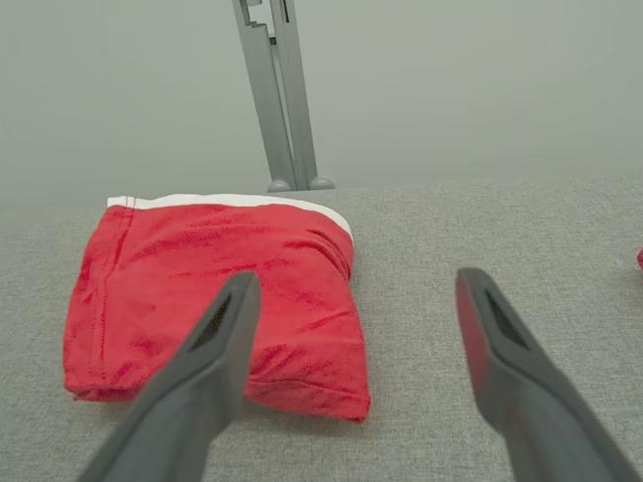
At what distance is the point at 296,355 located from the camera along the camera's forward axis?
0.698 ft

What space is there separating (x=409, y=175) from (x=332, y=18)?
25.1 cm

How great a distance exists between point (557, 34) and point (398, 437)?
0.596 m

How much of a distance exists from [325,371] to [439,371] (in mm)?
72

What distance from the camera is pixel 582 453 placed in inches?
2.55

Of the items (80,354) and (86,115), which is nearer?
(80,354)

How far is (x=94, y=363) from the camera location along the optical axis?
0.224 m

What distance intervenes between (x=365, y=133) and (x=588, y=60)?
12.30 inches

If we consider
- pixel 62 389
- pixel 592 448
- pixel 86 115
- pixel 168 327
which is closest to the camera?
pixel 592 448

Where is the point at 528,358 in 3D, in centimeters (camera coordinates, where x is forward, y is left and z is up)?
(8.1, -3.5, -2.0)

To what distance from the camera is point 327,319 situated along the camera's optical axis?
24.4cm

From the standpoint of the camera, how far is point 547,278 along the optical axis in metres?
0.305

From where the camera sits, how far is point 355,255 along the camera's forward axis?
350 millimetres

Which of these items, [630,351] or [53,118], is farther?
[53,118]

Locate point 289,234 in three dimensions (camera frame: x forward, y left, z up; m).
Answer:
(0.283, 0.018, 0.004)

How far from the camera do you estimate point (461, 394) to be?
241 millimetres

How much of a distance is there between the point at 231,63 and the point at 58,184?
37.6 cm

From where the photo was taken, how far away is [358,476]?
0.214 meters

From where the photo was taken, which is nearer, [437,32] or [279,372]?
[279,372]

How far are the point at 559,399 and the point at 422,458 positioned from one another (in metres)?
0.161

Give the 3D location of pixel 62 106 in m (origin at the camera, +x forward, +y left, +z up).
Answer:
(0.753, 0.393, 0.203)

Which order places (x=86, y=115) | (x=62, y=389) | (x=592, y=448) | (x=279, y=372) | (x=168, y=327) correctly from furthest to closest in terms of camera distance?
(x=86, y=115) > (x=62, y=389) > (x=168, y=327) > (x=279, y=372) > (x=592, y=448)

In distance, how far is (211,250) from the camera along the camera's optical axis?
0.278 meters
